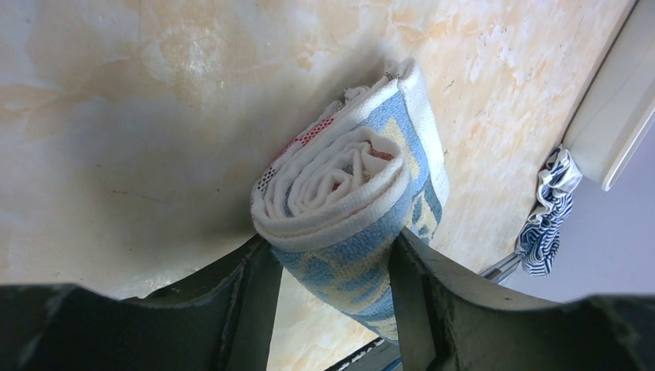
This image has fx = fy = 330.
Am I right that the rolled blue-white towel at pixel <351, 193> is closer to the camera than the surface at <494, 76>, or not? Reply YES or NO.

YES

Not the pixel distance, the real one: how far is the rolled blue-white towel at pixel <351, 193> from the surface at <207, 105>? Tell me briefly.

Just about 5.4 cm.

Distance from camera to the surface at <521, 202> minus distance to the surface at <136, 269>: what is it? Tell me briefly.

40.2 cm more distance.

which one is more distant the surface at <632, 76> or the surface at <290, 76>
Answer in a sentence.

That would be the surface at <632, 76>.

Tell me how far into the scene the surface at <322, 253> sits, measured from the camera. Tell me briefly.

11.6 cm or so.

Distance, the surface at <322, 253> to the surface at <494, 76>? Answer in a sentence.

It comes to 20.4 cm.

I want to know how far the surface at <136, 269> is from the surface at <290, 76>. Answer in a sentence.

They're about 8.5 cm apart.

